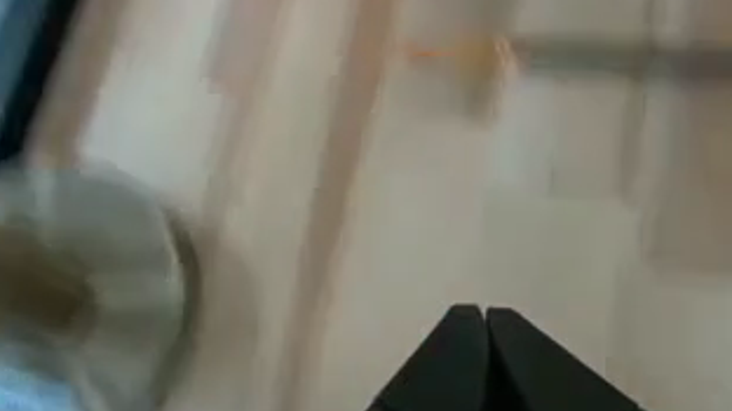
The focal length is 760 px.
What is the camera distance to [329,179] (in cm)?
26.5

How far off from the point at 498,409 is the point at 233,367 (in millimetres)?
178

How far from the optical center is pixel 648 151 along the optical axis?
0.231m

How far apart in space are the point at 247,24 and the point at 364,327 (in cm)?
13.3

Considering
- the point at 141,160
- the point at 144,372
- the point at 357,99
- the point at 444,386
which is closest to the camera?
the point at 444,386

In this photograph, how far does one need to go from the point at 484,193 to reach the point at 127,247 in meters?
0.119

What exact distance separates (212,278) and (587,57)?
0.147m

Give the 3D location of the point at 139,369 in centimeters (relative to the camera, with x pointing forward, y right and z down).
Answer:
(24.2, -7.0, 5.1)

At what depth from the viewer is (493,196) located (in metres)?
0.243

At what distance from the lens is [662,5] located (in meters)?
0.247

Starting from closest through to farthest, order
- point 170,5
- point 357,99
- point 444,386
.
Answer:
point 444,386 → point 357,99 → point 170,5

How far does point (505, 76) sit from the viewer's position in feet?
0.844

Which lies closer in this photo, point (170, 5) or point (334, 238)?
point (334, 238)

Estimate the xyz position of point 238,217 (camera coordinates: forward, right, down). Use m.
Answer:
(0.271, -0.044, 0.004)

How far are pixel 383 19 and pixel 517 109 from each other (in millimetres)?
64

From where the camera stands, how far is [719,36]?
9.34 inches

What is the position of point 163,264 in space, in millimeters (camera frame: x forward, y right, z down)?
(253, -66, 19)

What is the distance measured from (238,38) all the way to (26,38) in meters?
0.086

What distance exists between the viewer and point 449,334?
3.67 inches

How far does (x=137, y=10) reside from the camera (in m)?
0.323

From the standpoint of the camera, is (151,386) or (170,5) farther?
(170,5)

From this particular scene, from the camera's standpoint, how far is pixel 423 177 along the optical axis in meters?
0.254

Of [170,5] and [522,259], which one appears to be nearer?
[522,259]
